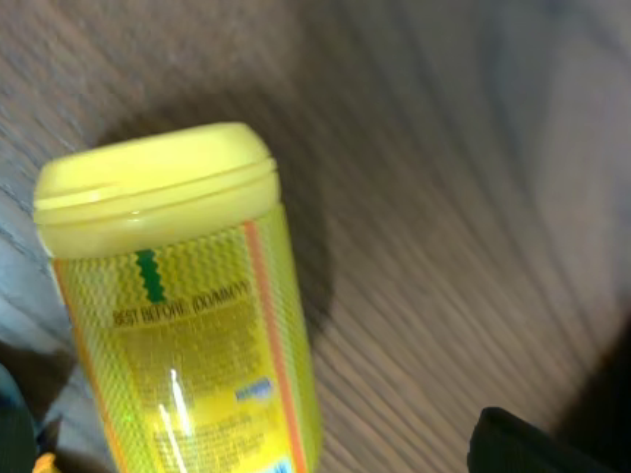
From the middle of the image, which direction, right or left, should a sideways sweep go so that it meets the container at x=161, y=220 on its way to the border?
Left
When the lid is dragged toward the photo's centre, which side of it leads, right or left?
Right
